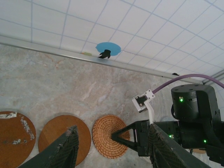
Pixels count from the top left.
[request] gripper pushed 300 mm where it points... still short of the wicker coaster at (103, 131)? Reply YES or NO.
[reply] NO.
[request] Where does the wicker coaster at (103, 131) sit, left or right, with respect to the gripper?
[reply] Left.
